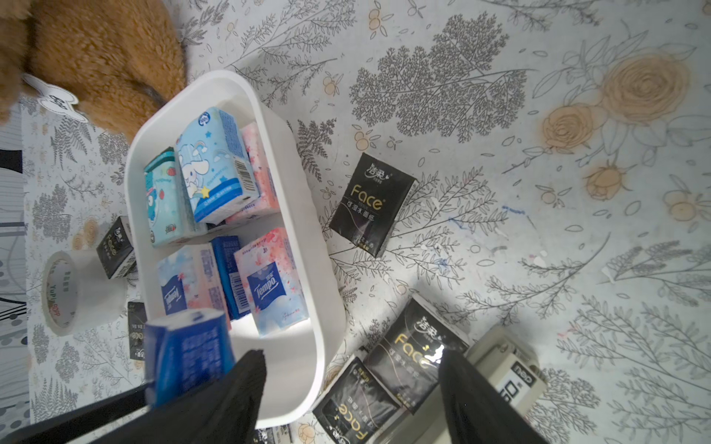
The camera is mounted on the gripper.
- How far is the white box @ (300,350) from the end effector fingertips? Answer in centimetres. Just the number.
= 15.2
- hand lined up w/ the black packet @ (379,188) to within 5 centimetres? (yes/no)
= yes
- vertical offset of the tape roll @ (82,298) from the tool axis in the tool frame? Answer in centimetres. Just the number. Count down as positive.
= 12.3
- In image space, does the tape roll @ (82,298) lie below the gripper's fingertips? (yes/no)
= no
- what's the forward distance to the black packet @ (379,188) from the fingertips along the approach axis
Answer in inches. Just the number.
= 4.4
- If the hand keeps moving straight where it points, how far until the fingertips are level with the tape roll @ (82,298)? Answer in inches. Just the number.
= 6.5
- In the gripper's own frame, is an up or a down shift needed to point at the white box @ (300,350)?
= down
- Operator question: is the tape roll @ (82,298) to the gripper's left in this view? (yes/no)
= yes
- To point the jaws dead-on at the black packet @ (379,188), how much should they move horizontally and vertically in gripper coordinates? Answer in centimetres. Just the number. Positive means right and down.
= [1.8, -2.6]
